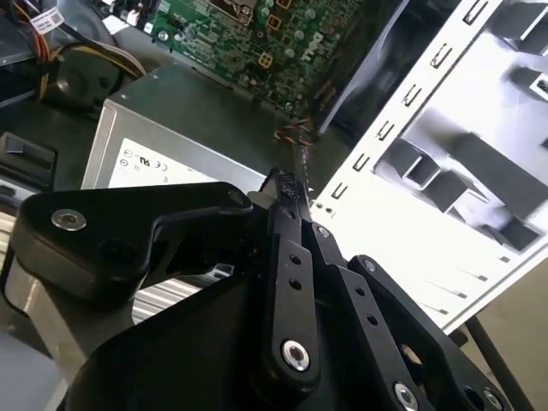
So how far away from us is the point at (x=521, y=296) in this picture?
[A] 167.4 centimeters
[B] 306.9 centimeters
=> A
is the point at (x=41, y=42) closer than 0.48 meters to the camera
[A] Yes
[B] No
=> A
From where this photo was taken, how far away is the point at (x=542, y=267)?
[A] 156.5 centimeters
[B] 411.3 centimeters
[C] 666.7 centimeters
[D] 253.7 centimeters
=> A
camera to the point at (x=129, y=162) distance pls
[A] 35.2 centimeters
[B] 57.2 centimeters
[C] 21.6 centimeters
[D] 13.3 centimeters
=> C
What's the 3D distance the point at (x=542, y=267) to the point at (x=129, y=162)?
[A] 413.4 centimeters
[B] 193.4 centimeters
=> B
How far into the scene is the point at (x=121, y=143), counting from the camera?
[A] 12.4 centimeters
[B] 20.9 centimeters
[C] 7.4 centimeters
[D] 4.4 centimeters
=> B
